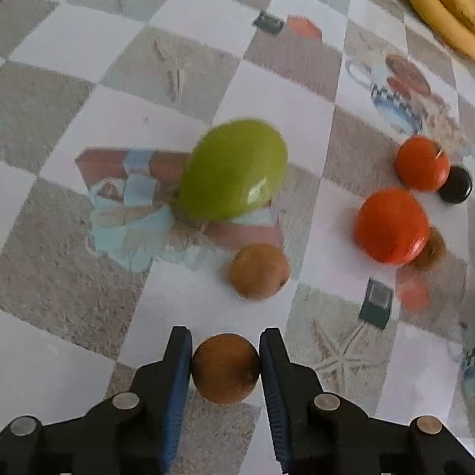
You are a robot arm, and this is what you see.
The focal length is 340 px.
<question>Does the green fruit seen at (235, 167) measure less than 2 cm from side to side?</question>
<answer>No</answer>
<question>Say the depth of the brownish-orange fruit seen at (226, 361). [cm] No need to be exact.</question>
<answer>About 11 cm from the camera.</answer>
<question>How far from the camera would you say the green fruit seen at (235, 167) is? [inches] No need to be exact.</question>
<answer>5 in or so.</answer>
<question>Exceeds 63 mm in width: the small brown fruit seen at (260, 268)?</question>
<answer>No</answer>
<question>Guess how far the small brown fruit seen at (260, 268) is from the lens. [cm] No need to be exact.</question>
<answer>Around 14 cm.</answer>
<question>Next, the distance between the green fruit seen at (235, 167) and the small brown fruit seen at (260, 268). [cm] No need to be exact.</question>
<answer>That's roughly 4 cm.</answer>
